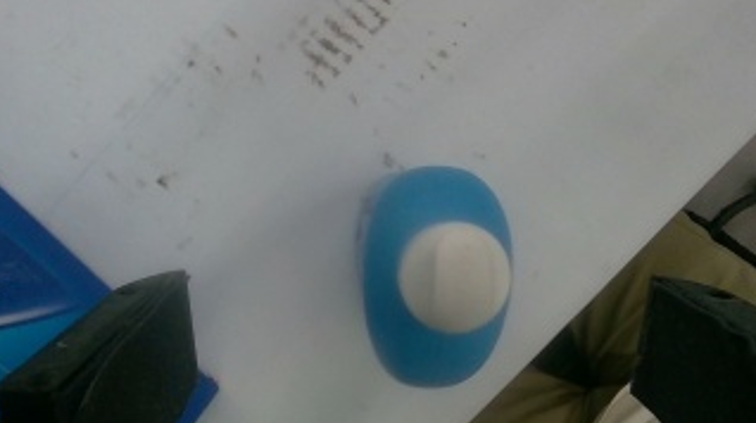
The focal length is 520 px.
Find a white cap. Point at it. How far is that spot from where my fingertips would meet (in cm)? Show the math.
Where the fingertips would meet: at (405, 293), depth: about 11.4 cm
White cap: at (455, 276), depth: about 14.4 cm
Ahead = object depth - fingertip depth = 14.4 - 11.4 = 3.0 cm
Right of the fingertips: about 1.6 cm
Down from the fingertips: about -0.3 cm
Distance = sqrt(ahead^2 + right^2 + down^2) = sqrt(3.0^2 + 1.6^2 + (-0.3)^2) = 3.4 cm
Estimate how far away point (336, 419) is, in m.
0.351
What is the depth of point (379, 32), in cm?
32.4
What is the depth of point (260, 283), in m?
0.339
